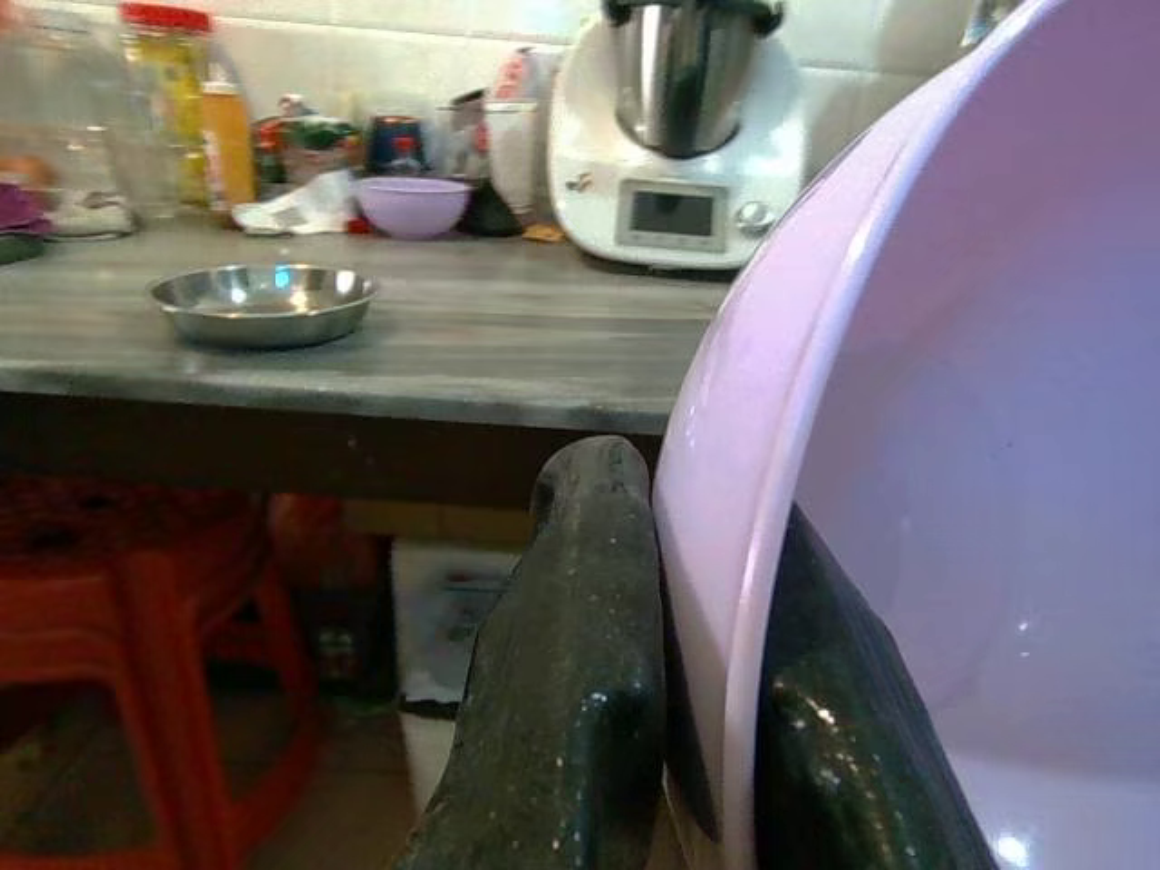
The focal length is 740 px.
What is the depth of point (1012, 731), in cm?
13.6
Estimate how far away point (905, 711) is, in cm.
5.9
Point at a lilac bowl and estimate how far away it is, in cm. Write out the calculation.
Pixel: (408, 207)
Edges: (361, 207), (464, 207)
Apparent size = 464 − 361 = 103 px
True size ≈ 12.6 cm
Depth = focal length × true size / apparent size = 740 × 12.6 / 103 = 90.5 cm
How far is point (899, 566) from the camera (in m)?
0.130
